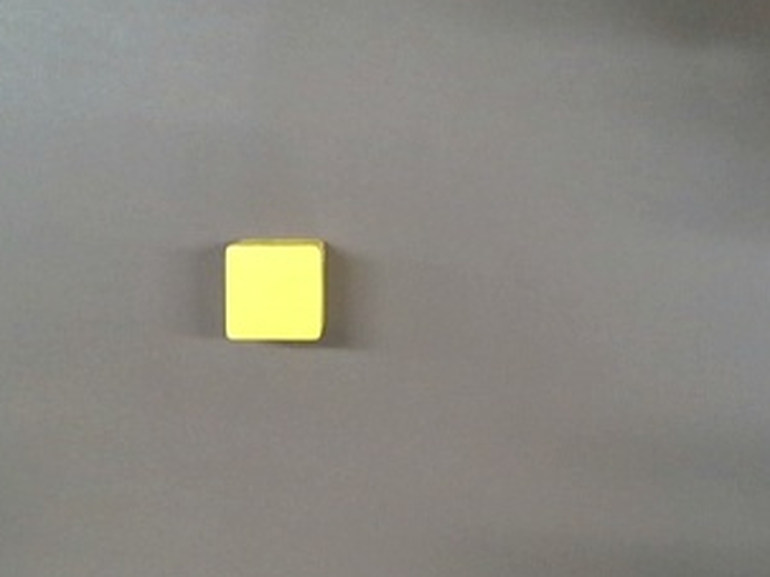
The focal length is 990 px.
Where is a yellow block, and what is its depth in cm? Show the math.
Pixel: (273, 273)
Opposite edges: (275, 240), (275, 339)
Size in the image = 339 - 240 = 99 px
Real size ~ 5.2 cm
Distance = focal length * real size / size in the image = 990 * 5.2 / 99 = 52.0 cm
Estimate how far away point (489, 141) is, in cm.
53.8
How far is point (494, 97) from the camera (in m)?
0.534
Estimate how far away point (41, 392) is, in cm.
57.4
